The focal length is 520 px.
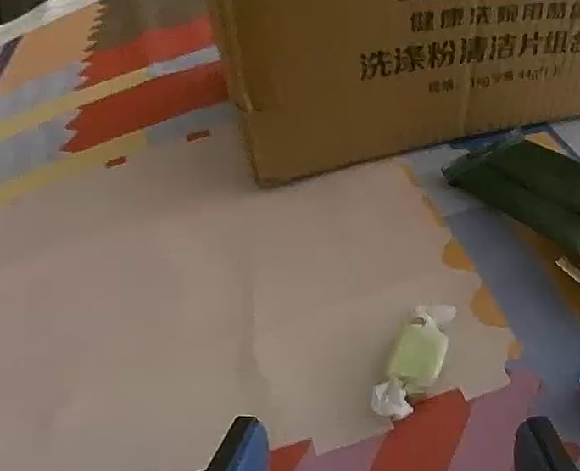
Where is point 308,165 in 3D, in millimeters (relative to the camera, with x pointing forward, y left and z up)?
(237, -8, 32)

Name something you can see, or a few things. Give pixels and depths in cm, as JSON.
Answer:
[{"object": "open cardboard box", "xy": [440, 6], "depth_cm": 19.0}, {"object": "green candy", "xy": [419, 358], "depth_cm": 16.3}, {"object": "patterned tablecloth", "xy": [58, 269], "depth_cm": 23.7}]

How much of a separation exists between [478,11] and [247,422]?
0.181 m

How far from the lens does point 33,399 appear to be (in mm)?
190

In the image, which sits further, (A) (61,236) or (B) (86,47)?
(B) (86,47)

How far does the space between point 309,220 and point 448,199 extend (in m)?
0.062

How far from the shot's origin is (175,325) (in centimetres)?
20.2

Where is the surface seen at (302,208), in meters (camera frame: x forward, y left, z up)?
(0.234, -0.005, 0.012)

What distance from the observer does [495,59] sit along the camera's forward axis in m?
0.213

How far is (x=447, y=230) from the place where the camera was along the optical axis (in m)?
0.212

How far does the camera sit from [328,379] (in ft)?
0.573

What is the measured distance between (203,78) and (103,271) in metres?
0.162

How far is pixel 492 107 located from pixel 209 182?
5.61 inches

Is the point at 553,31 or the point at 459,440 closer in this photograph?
the point at 459,440

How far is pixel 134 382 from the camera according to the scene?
188 mm

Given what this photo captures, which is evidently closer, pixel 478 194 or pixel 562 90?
pixel 478 194

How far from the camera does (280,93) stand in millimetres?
206

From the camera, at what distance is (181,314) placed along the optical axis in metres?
0.205
